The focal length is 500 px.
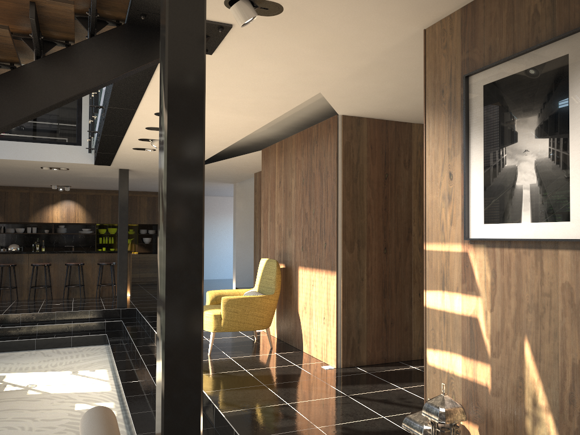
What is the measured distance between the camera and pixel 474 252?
8.96ft

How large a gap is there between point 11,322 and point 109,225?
19.9 ft

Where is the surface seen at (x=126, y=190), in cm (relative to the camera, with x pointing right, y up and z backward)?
(-318, 66, -979)

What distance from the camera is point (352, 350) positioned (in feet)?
17.6

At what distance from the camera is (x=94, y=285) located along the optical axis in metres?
11.4

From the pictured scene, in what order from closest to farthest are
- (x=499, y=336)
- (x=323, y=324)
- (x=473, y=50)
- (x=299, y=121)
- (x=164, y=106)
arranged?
(x=164, y=106) → (x=499, y=336) → (x=473, y=50) → (x=323, y=324) → (x=299, y=121)

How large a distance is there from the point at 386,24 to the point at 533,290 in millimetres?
1787

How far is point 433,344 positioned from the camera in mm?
3030

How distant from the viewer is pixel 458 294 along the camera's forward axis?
284cm

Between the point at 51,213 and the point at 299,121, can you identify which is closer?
the point at 299,121

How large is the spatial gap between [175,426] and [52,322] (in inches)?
313

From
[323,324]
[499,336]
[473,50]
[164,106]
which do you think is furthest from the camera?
[323,324]

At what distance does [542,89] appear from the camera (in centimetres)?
231

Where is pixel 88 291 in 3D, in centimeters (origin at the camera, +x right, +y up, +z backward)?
(-455, -152, -1133)

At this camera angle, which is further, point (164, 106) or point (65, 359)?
point (65, 359)

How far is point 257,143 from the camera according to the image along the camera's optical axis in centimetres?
876

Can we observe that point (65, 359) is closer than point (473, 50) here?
No

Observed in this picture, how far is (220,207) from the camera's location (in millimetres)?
16428

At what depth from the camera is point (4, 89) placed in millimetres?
2787

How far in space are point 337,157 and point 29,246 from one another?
1186 cm

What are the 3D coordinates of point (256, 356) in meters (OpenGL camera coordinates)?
(-0.38, -1.53, -5.81)

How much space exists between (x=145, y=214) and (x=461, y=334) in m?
12.9

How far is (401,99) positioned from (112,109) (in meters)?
2.89
